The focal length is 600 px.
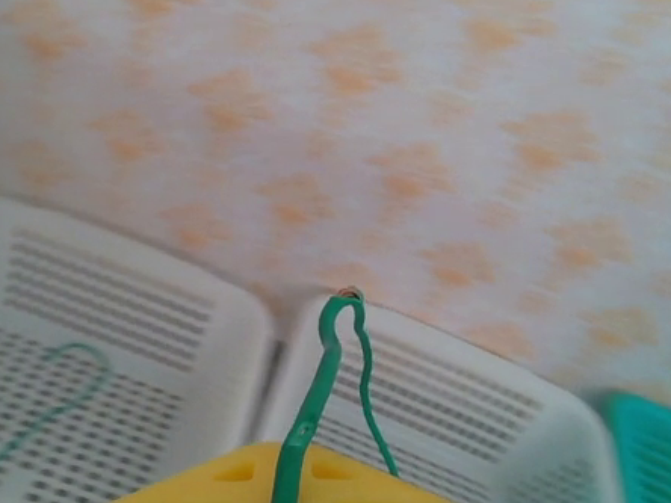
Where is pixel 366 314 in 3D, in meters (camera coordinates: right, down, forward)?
(0.025, 0.053, 0.501)

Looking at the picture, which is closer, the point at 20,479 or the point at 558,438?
the point at 20,479

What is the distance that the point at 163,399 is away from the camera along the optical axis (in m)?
0.48

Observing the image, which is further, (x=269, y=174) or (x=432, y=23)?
(x=269, y=174)

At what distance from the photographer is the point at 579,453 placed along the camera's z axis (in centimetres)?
49.1

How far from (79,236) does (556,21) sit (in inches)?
14.20

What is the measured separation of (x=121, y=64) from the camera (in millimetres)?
416

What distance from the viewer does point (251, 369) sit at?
0.42 meters

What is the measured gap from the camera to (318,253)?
0.50 metres

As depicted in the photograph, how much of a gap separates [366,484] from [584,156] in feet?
1.27

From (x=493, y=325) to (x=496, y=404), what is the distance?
6.6cm

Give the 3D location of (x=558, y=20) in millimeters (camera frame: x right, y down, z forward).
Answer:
(131, -137, 365)

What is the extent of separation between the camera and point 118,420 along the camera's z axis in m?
0.45

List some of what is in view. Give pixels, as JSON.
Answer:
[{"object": "green cable", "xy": [319, 373]}]

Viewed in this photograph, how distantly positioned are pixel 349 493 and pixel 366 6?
34.9 cm

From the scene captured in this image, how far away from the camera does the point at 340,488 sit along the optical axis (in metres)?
0.07

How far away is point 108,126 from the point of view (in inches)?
17.73

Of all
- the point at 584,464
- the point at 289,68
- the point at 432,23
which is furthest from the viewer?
the point at 584,464
